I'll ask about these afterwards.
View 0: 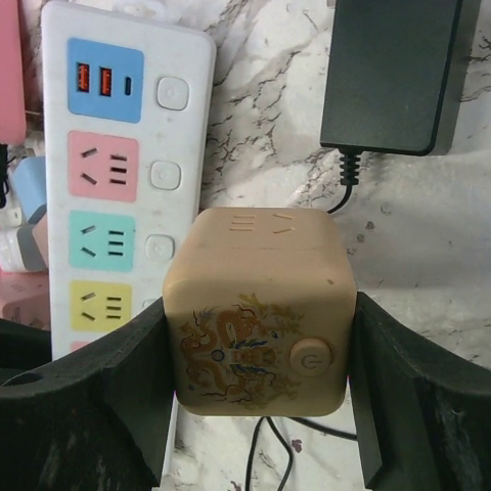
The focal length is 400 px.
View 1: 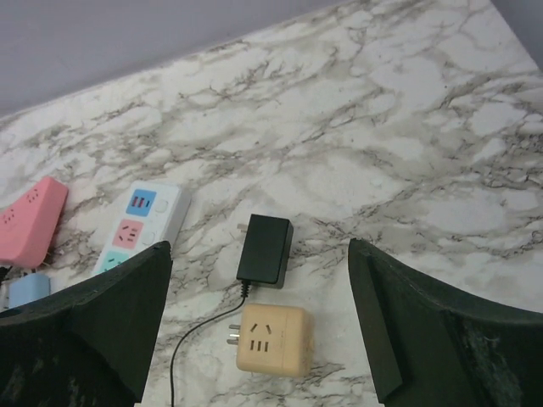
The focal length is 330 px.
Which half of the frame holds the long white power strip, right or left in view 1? left
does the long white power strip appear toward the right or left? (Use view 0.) left
